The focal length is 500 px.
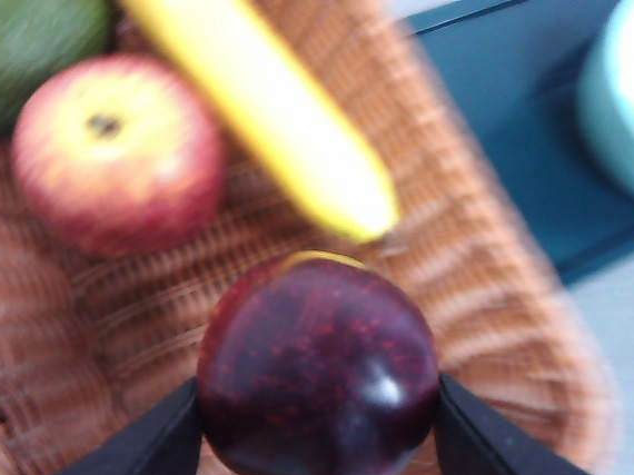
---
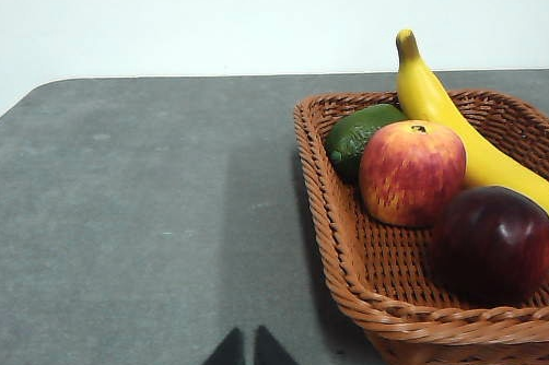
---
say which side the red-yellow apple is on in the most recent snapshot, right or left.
Right
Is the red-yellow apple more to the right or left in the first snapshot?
Left
